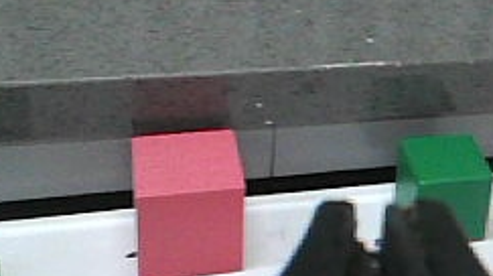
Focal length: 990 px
Question: How about the large pink-red cube at [191, 187], does it exceed 9cm across? Yes or no?
Answer: no

Question: Length of the large pink-red cube at [191, 187]? Answer in cm. Answer in a sentence.
Answer: The overall length of the large pink-red cube at [191, 187] works out to 8.3cm.

Question: what is distance of the large pink-red cube at [191, 187] to the camera
Answer in cm. Answer in a sentence.
Answer: The depth of the large pink-red cube at [191, 187] is 54.5cm.

